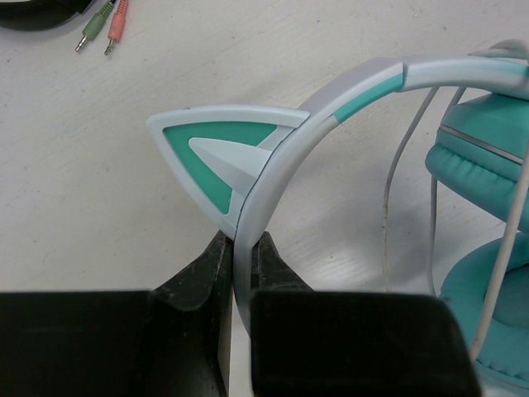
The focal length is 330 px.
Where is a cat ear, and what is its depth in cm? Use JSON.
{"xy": [217, 148], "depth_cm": 11.0}
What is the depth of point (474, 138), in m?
0.11
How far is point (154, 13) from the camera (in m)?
0.26
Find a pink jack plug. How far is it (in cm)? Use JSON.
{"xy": [118, 20], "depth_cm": 25.3}
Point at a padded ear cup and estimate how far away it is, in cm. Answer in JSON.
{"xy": [488, 126], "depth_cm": 10.9}
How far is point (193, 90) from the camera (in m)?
0.26
